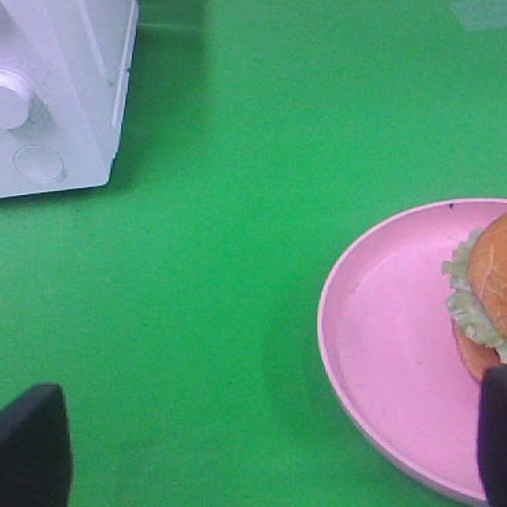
In the photo, the round button at pixel (41, 163) is found to the left of the gripper.
In the photo, the pink plate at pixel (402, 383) is found to the right of the gripper.
The axial distance from the jaws to the pink plate is 24 cm.
